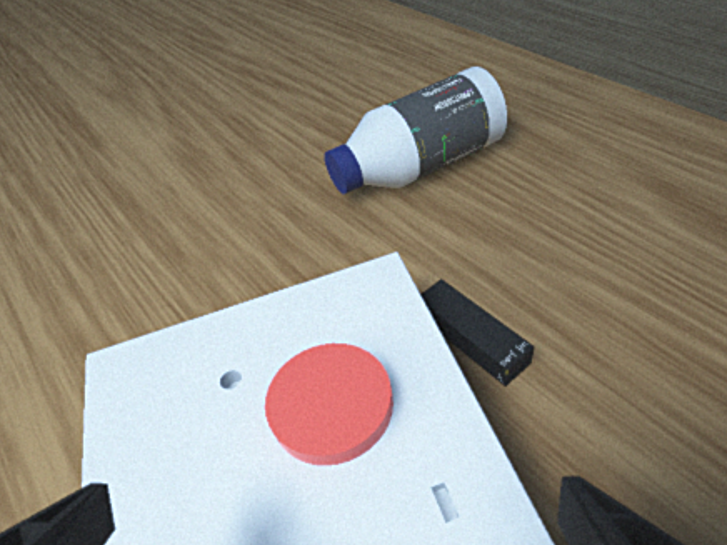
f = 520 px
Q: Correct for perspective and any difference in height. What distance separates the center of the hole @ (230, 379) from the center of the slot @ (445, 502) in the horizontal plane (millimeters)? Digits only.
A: 102
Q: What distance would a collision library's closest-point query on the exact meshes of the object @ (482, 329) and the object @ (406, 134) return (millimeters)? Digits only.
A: 91
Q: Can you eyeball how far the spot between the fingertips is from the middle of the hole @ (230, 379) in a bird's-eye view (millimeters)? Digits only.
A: 95
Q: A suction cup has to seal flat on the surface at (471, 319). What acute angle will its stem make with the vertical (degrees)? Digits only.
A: 0
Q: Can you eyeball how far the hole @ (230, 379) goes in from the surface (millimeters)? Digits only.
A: 9
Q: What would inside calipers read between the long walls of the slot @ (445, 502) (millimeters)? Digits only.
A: 5
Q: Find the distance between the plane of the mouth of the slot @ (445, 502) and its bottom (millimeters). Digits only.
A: 6
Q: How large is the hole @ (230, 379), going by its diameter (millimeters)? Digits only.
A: 9
